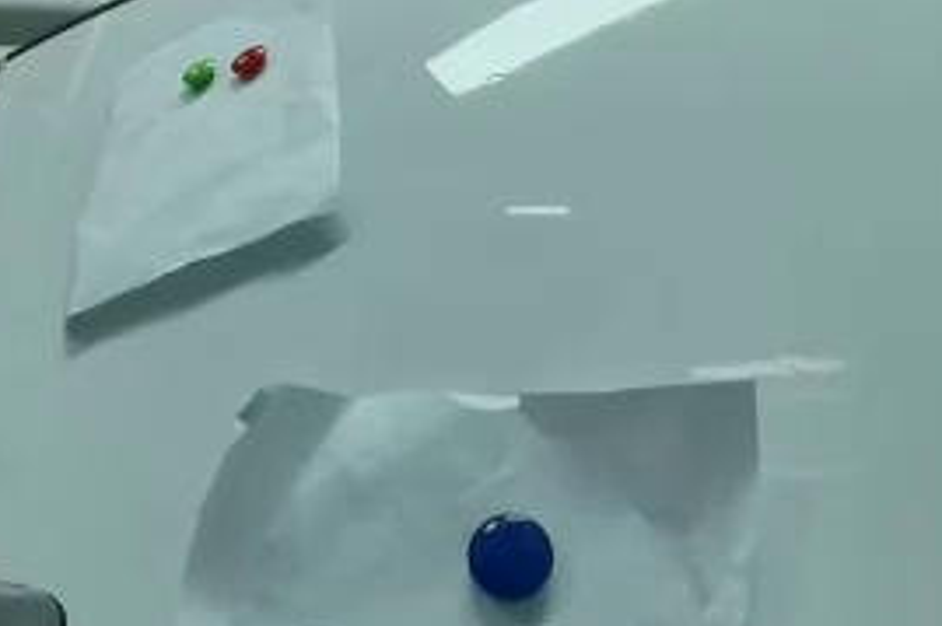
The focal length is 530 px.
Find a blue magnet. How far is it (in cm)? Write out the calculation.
Location: (509, 561)
Edge pixels: (509, 515), (509, 603)
Span in the image = 603 − 515 = 88 px
Physical span ≈ 3.0 cm
Depth = focal length × physical span / span in the image = 530 × 3.0 / 88 = 18.1 cm
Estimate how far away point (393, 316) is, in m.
0.23
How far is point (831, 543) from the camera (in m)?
0.15
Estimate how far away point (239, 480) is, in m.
0.22
